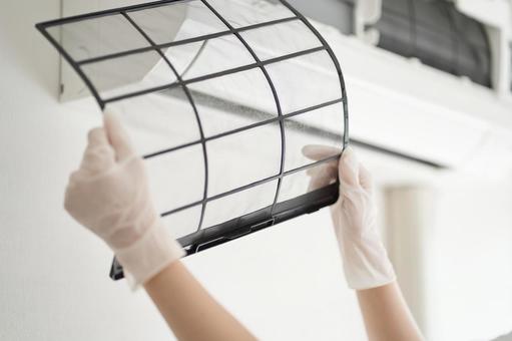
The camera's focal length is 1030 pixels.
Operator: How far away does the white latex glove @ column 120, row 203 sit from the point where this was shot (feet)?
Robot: 3.7 ft.
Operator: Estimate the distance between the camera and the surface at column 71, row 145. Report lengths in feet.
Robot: 5.1 ft.
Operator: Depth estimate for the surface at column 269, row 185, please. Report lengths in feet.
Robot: 4.2 ft.
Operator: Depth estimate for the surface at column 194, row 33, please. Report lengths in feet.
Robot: 4.2 ft.
